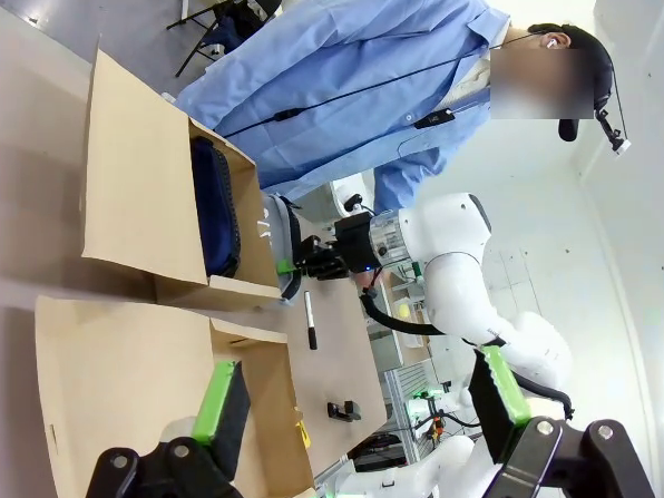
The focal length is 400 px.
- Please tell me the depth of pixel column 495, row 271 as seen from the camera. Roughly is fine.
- Roughly 327 centimetres
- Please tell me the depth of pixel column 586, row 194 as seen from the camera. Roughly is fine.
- Roughly 314 centimetres
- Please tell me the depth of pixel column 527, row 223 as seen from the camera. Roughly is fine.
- Roughly 327 centimetres
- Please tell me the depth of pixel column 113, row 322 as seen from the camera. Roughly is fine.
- Roughly 32 centimetres
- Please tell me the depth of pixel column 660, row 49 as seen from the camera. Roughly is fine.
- Roughly 155 centimetres
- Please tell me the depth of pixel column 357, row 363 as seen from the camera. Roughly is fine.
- Roughly 108 centimetres
